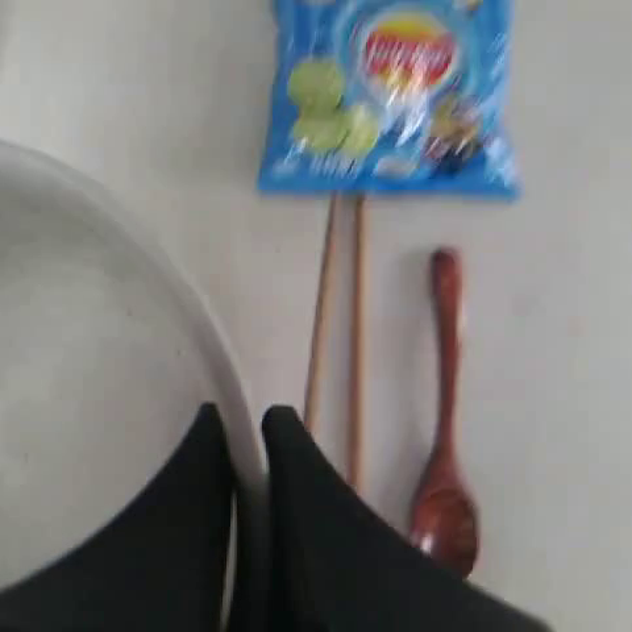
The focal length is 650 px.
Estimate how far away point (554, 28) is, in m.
0.334
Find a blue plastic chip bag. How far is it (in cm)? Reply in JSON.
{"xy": [389, 92], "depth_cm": 29.5}
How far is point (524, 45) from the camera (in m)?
0.332
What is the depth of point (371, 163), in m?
0.299
